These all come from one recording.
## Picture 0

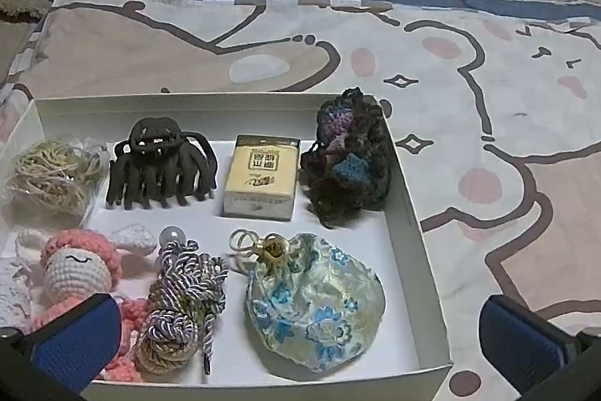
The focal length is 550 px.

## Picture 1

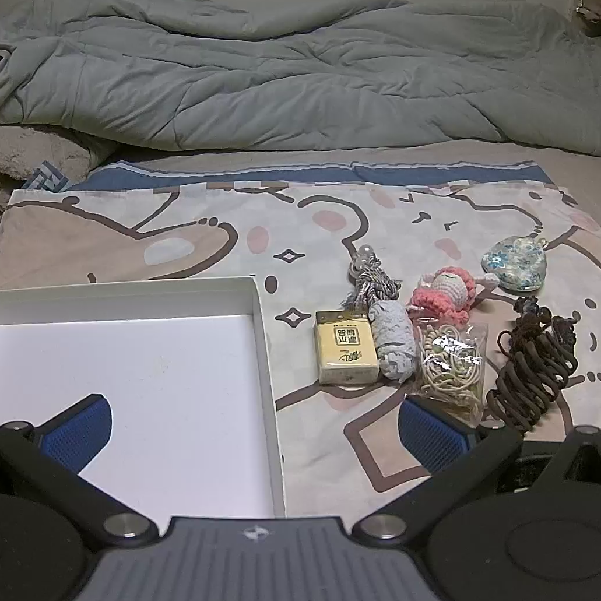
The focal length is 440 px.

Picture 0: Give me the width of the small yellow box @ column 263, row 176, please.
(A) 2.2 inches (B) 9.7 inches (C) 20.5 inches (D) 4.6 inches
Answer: A
